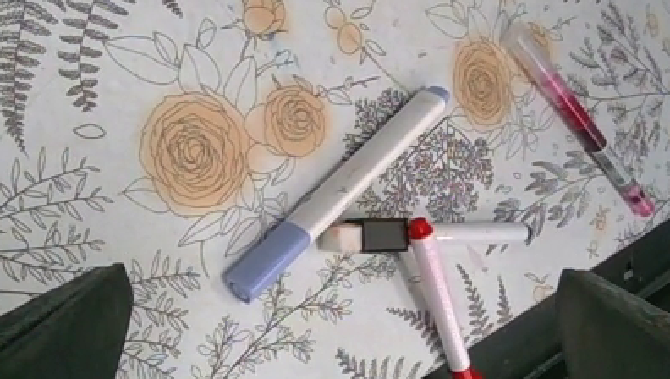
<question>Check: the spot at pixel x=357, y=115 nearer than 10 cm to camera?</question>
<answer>no</answer>
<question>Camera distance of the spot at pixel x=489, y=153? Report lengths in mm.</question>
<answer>329 mm</answer>
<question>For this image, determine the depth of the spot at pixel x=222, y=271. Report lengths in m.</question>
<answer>0.244 m</answer>
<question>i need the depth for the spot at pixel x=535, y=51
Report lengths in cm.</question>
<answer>34.0 cm</answer>
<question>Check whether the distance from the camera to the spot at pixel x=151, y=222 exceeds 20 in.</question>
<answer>no</answer>
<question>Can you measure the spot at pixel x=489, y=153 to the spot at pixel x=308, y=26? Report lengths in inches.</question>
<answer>4.3 in</answer>
